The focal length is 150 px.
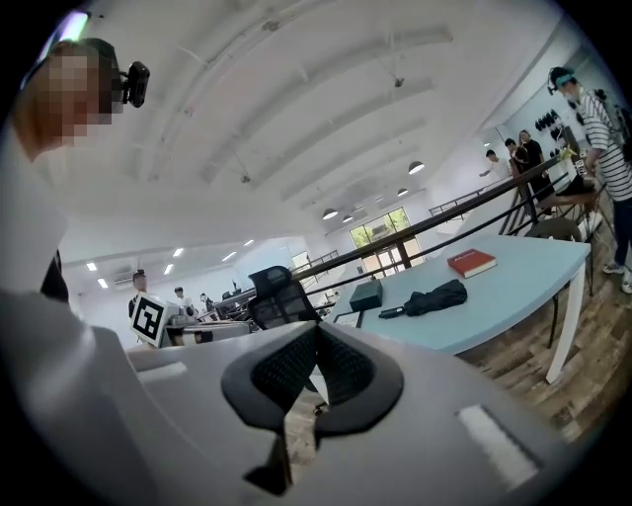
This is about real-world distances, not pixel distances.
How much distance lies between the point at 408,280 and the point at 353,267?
7.303m

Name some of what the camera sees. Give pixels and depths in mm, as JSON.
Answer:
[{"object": "umbrella", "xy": [434, 297], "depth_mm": 435}]

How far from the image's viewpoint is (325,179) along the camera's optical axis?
16.616 feet

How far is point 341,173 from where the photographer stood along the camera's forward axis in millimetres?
5041

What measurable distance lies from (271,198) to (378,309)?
5.147m

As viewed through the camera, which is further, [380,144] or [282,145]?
[380,144]

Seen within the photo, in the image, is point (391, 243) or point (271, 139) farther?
point (271, 139)

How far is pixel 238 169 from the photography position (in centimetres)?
303.0

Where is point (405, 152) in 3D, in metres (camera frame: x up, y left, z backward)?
(3.776, -3.389, -4.770)

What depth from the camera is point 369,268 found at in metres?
7.897

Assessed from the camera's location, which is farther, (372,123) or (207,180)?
(372,123)

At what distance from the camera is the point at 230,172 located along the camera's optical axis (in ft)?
9.683

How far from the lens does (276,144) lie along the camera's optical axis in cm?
292.4

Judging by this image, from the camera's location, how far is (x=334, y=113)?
2624 millimetres

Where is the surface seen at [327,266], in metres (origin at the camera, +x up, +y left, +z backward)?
(-0.161, -0.078, -1.368)

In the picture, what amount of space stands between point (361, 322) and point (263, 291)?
0.603 meters

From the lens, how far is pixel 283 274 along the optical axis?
1092 millimetres

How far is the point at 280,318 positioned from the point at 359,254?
2.630 feet
